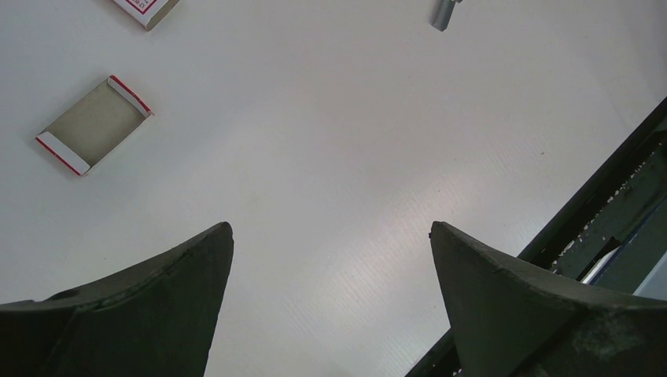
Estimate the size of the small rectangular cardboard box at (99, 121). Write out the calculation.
Physical size ≈ 7.0 cm
Edges: (57, 158), (133, 92)
Apparent size = √((133 − 57)² + (158 − 92)²) = 101 px
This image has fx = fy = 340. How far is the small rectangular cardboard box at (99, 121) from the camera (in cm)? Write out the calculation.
Depth = focal length × physical size / apparent size = 340 × 7.0 / 101 = 23.6 cm
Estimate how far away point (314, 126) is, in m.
0.301
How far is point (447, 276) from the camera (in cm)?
12.9
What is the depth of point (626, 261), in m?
0.422
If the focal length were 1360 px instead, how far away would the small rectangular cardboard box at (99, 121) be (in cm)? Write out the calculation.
Depth = focal length × physical size / apparent size = 1360 × 7.0 / 101 = 94.3 cm
